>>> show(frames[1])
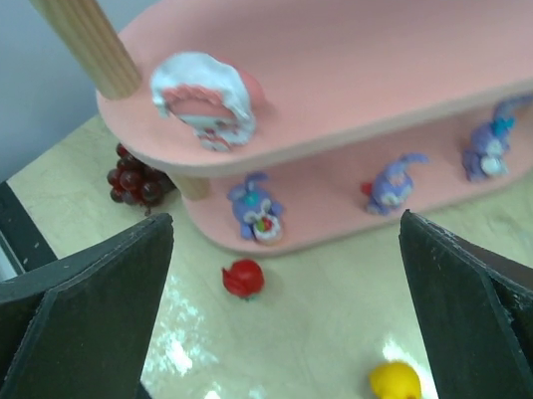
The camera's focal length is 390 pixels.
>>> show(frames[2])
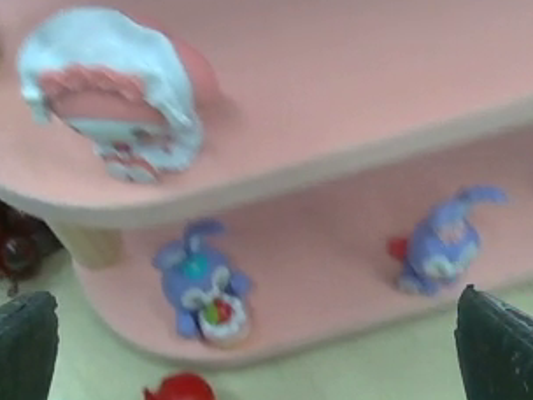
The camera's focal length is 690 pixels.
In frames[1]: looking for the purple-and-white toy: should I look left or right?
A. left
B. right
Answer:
B. right
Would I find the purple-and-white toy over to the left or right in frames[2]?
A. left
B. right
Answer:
B. right
